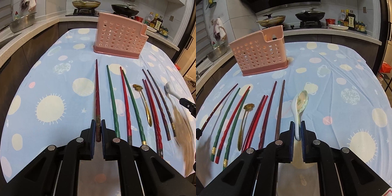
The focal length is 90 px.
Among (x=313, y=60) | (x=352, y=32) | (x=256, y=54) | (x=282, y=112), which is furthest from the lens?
(x=352, y=32)

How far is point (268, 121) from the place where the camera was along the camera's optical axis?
0.179 metres

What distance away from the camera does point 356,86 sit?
0.686 ft

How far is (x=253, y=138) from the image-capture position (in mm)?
156

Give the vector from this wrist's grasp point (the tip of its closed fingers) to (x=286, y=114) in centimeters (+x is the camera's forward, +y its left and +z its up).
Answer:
(5.8, 2.0, 0.9)

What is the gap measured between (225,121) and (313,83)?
0.831 ft

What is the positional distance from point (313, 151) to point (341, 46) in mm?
510

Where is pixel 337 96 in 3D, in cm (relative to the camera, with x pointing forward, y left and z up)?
(19.6, -9.8, 0.3)

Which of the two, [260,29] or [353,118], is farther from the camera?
[260,29]

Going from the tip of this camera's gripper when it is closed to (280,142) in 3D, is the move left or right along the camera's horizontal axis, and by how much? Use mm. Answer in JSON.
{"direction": "left", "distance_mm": 18}

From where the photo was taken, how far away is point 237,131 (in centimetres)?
16.9

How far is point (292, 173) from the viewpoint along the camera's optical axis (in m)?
0.109

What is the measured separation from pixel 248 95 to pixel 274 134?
144mm

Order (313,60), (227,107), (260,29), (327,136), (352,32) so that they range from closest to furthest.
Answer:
(327,136), (227,107), (313,60), (352,32), (260,29)

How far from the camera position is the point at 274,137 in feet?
0.508

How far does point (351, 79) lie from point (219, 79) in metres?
0.782

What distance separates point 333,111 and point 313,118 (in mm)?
42

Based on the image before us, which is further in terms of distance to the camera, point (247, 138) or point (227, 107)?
point (227, 107)

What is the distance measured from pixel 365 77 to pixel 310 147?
0.953 ft

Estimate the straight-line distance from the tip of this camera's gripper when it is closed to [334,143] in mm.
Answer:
70

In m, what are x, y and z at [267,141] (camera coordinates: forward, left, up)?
(0.150, 0.047, -0.078)

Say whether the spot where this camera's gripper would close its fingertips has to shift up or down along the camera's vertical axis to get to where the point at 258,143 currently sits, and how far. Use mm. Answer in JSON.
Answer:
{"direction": "down", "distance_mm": 42}

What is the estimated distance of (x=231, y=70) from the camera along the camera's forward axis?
404mm

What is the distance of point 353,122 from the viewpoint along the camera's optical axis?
148mm

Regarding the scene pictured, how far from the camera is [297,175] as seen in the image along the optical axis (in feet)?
0.348

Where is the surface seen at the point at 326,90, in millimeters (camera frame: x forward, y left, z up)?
(213, -78, 18)

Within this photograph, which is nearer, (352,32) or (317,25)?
(352,32)
